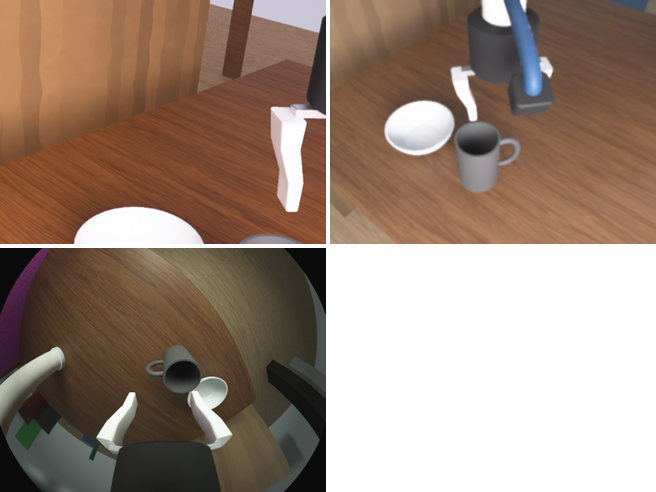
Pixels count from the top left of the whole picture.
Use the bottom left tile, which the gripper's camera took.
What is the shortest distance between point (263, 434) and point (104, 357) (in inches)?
32.87

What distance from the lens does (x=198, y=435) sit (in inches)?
17.06

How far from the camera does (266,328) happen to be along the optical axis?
88.5 cm

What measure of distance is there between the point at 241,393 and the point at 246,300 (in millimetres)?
1200

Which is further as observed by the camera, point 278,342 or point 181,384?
point 278,342

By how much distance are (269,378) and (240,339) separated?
103.7 cm

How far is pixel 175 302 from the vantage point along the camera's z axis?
0.211 m

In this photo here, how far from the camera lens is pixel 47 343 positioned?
0.792ft

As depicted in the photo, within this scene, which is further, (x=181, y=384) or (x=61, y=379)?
(x=61, y=379)

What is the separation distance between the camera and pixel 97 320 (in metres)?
0.226

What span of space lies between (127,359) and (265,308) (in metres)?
1.719

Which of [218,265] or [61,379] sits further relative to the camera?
[218,265]

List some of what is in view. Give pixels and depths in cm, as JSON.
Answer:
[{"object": "bowl", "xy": [211, 391], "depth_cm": 31.0}, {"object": "mug", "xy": [178, 371], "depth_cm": 26.7}]

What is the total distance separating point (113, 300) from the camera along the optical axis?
20.6 centimetres

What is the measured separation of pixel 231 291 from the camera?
2.501ft

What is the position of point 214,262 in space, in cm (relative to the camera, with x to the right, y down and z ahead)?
(55.1, -115.4, 61.7)

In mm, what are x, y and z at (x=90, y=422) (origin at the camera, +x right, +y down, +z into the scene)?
(-384, 281, 425)

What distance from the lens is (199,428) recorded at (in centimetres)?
40.6
